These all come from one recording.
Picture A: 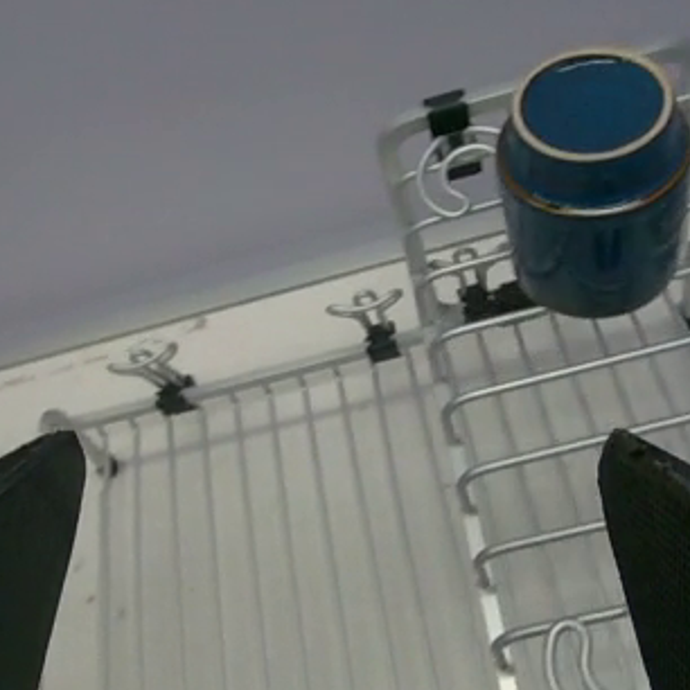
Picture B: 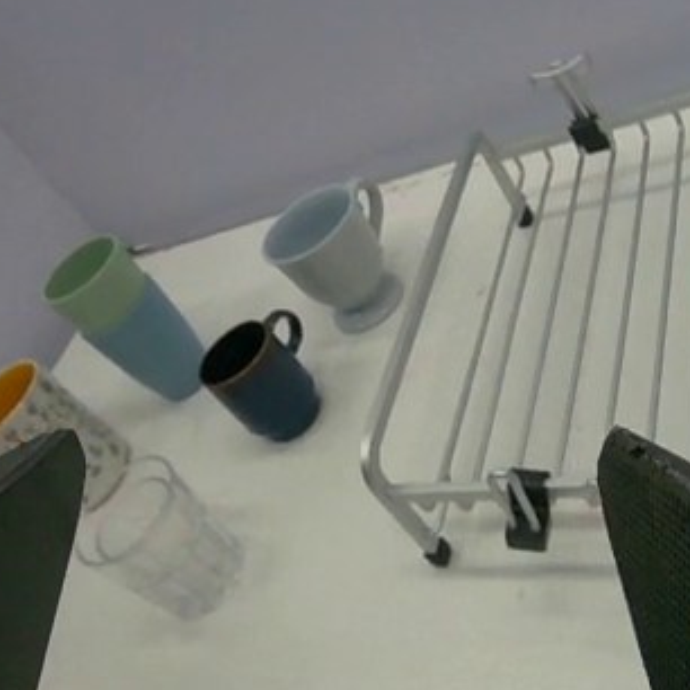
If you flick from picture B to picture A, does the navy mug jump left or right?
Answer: right
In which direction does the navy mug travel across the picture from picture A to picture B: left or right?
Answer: left
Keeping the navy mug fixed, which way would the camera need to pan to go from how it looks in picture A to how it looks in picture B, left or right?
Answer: right
